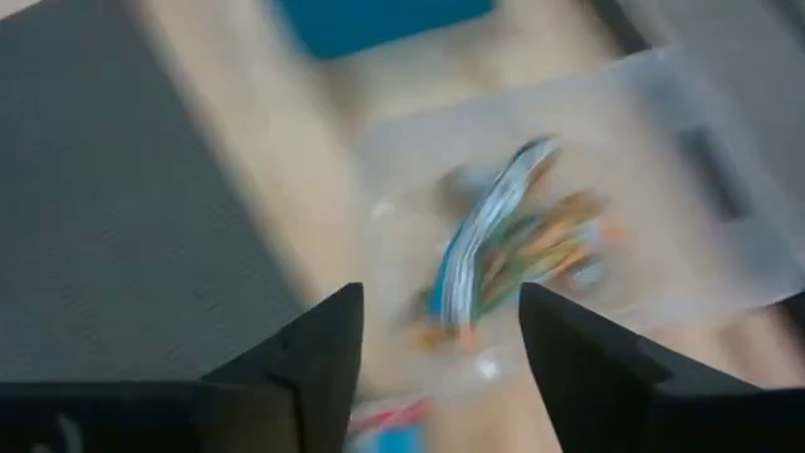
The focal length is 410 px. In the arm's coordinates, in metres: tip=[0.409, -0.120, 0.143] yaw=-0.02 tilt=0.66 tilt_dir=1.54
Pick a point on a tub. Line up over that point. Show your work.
Tub: at (654, 189)
Going straight down, the gripper lands at: (418, 332)
Gap right in the image: about 0.165 m
Gap up in the image: about 0.096 m
Image right, in the arm's axes = (cos(yaw), sin(yaw)) = (cos(-0.02), sin(-0.02)) = (1.000, -0.020)
Image up, in the arm's axes = (-sin(yaw), cos(yaw)) = (0.020, 1.000)
Move = gap right * image right + gap up * image up = 0.165 * (1.000, -0.020) + 0.096 * (0.020, 1.000) = (0.167, 0.093) m
Goal = tip + move = (0.409, -0.120) + (0.167, 0.093) = (0.576, -0.027) m
Distance to move = sqrt(0.167^2 + 0.093^2) = 0.191 m
Lined up before moving (within 0.02 m)? 0.191 >= 0.02, so no
